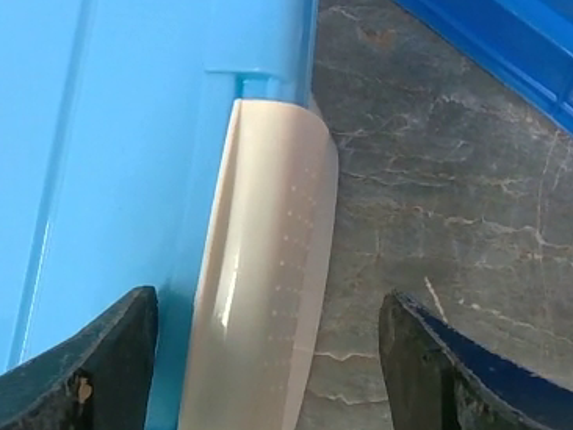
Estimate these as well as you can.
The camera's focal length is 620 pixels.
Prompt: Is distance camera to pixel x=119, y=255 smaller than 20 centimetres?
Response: yes

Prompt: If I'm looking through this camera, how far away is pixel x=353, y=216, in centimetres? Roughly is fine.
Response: It's roughly 33 centimetres from the lens.

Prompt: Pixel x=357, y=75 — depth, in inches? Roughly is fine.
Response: Looks like 13 inches.

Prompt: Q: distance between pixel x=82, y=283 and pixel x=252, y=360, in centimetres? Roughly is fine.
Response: Around 5 centimetres.

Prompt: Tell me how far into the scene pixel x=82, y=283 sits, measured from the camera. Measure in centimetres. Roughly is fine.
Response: It's about 16 centimetres away.

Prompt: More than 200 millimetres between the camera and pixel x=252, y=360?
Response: no

